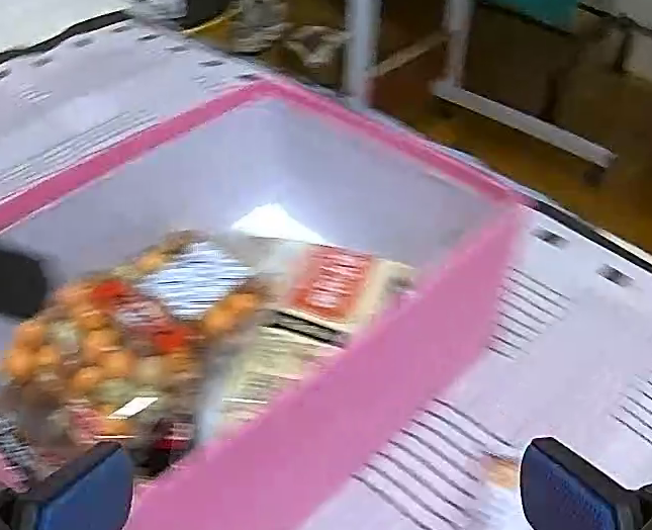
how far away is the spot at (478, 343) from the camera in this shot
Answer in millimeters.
The camera sees the spot at (478, 343) at a depth of 430 mm.
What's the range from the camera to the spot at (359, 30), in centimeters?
Seen from the camera, the spot at (359, 30) lies at a depth of 111.6 cm.
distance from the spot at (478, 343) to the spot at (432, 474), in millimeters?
The spot at (478, 343) and the spot at (432, 474) sit about 88 mm from each other.
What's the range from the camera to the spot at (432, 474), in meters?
Seen from the camera, the spot at (432, 474) lies at a depth of 0.381 m.
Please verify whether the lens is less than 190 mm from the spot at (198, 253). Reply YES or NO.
NO
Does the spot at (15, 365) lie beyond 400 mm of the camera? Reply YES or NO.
NO
